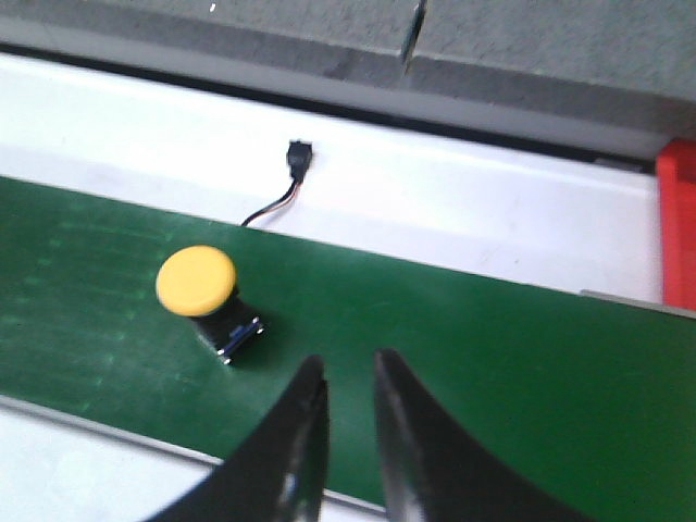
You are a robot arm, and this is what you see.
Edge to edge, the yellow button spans 38mm.
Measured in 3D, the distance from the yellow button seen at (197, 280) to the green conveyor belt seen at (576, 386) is 216mm.
